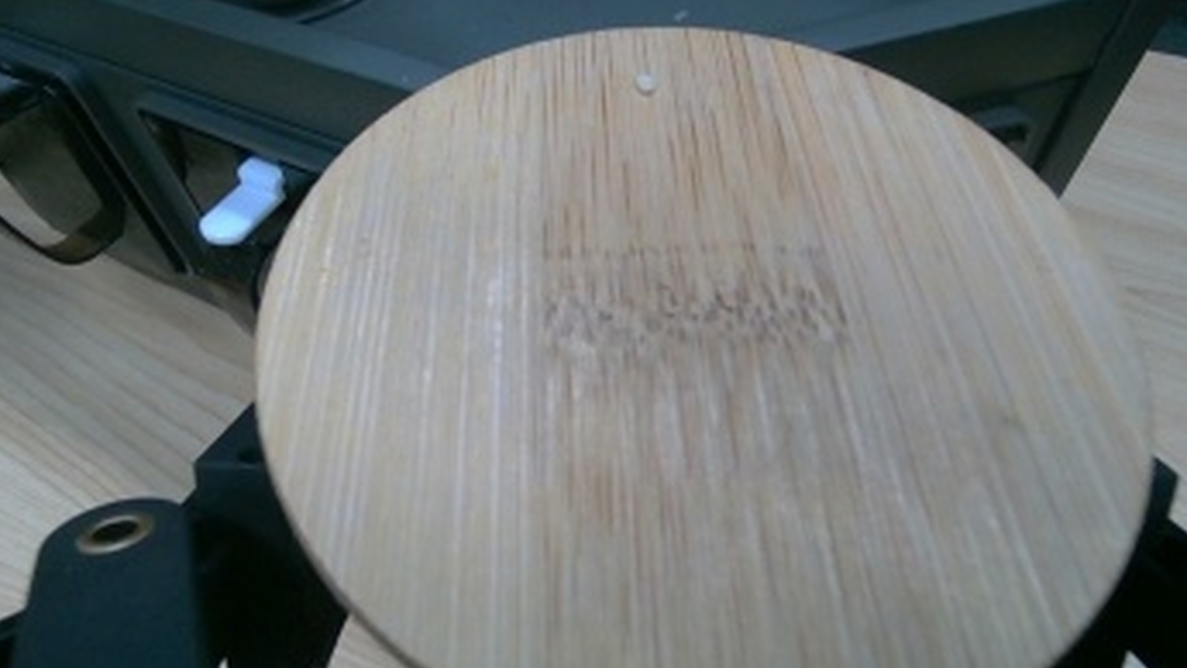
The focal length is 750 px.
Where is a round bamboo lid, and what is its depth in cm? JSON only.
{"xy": [700, 387], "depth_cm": 6.7}
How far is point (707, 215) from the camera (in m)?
0.079
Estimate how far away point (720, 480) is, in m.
0.062
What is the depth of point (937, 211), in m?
0.079
